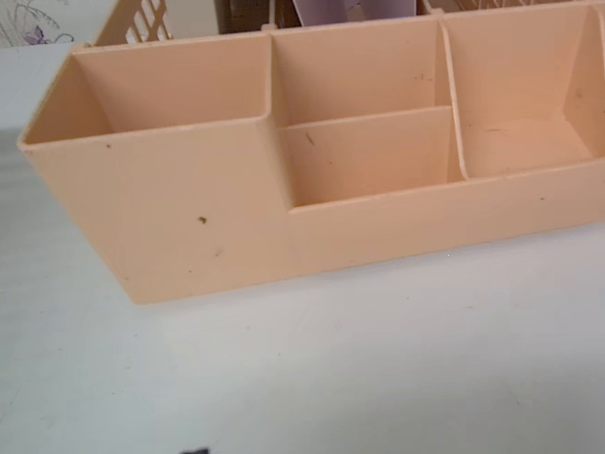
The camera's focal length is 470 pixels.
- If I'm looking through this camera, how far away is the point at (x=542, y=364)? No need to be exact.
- 19 centimeters from the camera.
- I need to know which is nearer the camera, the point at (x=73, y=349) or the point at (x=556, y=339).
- I'd say the point at (x=556, y=339).
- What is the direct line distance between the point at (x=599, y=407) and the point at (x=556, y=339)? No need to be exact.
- That's roughly 3 centimeters.
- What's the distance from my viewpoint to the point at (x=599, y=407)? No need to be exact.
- Somewhere near 17 centimeters.
